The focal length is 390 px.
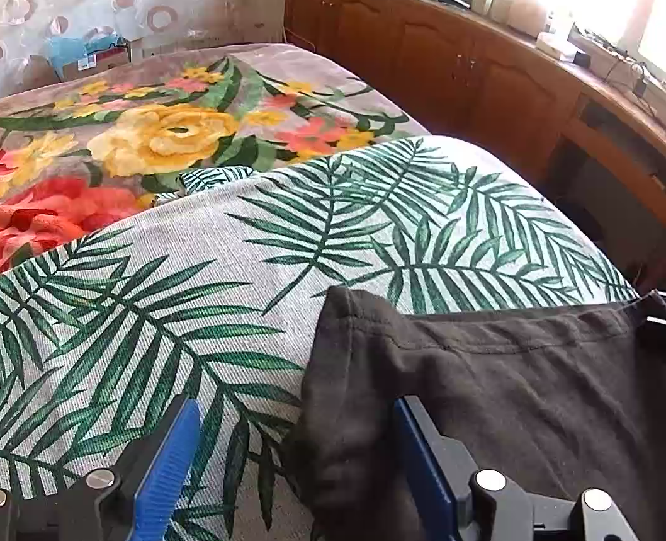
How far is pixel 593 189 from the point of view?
98.1 centimetres

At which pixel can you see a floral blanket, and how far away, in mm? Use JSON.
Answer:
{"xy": [85, 163], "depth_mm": 615}

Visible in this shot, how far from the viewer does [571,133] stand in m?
0.944

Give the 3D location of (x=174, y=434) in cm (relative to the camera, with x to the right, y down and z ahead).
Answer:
(-4.0, 4.2, 8.8)

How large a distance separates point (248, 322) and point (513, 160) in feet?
4.060

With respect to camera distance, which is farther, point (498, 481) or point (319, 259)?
point (319, 259)

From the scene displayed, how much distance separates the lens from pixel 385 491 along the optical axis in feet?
0.330

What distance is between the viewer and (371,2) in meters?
1.276

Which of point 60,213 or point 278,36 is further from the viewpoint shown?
point 278,36

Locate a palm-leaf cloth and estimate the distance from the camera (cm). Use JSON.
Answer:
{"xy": [116, 339], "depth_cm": 13.1}

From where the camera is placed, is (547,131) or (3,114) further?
(547,131)

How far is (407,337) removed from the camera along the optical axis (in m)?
0.137

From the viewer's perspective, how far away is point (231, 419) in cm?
12.0

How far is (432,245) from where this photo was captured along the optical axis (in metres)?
0.194

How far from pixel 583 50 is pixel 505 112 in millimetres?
467

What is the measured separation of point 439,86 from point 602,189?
0.649 m

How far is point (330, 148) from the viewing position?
72.4cm

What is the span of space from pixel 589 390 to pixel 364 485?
115 millimetres

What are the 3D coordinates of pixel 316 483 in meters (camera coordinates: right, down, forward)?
(-0.004, 0.063, 0.105)
